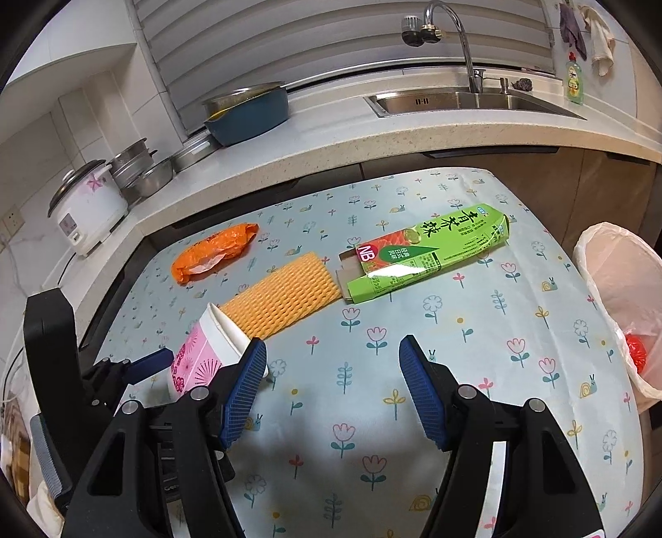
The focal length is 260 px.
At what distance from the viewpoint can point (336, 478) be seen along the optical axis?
125mm

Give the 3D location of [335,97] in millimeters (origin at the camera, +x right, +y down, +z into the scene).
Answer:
(9, -634, 736)

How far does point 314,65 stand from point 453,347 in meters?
0.982

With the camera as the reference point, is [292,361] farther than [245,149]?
No

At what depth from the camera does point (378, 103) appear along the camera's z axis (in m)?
0.617

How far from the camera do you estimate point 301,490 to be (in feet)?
0.406

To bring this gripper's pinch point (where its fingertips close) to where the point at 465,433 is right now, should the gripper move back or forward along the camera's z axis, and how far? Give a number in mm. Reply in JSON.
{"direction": "back", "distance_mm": 74}

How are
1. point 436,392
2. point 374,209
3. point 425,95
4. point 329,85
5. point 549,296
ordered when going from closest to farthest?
1. point 436,392
2. point 549,296
3. point 374,209
4. point 425,95
5. point 329,85

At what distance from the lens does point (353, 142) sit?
0.352 metres

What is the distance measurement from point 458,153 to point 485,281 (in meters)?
0.268

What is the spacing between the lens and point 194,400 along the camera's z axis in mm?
68

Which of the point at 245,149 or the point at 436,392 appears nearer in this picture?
the point at 436,392

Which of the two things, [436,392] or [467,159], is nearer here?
[436,392]

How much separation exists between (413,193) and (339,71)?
2.431 ft

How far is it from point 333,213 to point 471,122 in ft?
0.902

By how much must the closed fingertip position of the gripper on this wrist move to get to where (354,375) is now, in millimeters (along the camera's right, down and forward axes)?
(14, 34, 46)

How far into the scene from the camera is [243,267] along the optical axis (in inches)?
12.27

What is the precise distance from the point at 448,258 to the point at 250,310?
0.183 metres

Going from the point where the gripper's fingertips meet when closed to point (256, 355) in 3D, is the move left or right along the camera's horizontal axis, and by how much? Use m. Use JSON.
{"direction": "left", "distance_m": 0.035}

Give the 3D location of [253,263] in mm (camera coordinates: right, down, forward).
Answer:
(-100, -18, 311)

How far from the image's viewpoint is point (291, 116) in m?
0.725

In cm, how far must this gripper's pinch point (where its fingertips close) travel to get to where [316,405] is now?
6.7

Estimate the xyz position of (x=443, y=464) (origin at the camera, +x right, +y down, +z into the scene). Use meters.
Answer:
(0.066, 0.112, 0.113)

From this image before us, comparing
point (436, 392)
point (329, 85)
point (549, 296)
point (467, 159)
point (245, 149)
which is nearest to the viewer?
point (436, 392)

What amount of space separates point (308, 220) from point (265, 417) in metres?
0.253

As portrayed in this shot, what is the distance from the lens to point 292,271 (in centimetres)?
24.0

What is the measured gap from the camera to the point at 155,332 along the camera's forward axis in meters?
0.281
